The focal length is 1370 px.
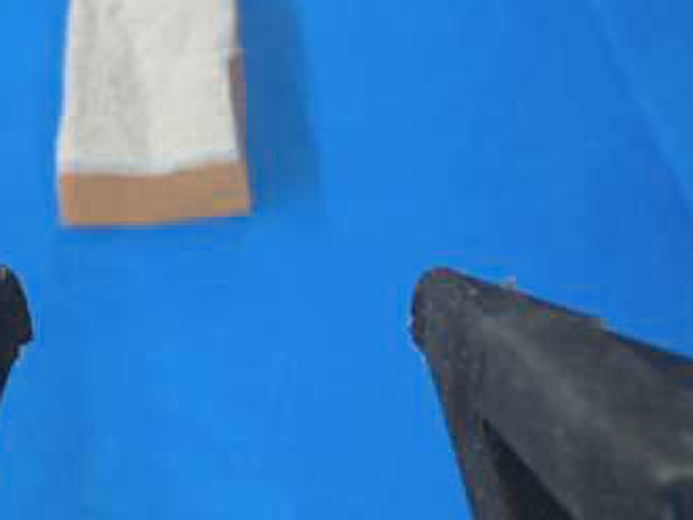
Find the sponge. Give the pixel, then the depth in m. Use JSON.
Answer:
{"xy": [152, 104], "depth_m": 0.421}

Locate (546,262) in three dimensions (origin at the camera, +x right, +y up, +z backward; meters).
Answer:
(0.060, -0.001, -0.417)

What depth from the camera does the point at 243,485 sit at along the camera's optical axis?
371 mm

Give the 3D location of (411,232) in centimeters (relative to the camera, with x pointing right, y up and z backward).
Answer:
(2.0, 0.8, -42.1)

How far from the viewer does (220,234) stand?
0.42 metres

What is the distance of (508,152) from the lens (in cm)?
44.1

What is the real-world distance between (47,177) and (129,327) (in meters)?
0.06

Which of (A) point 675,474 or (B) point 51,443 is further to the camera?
(B) point 51,443

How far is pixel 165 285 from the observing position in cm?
40.7

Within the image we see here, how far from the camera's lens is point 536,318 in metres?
0.12

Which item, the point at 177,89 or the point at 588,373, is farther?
the point at 177,89

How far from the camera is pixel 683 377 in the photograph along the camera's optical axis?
0.336ft

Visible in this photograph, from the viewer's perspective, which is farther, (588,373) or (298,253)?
(298,253)

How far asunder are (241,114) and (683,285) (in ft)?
0.47

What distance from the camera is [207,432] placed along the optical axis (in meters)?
0.38

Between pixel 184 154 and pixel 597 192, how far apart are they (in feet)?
0.42

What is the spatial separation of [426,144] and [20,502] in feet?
0.56

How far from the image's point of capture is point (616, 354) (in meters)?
0.11
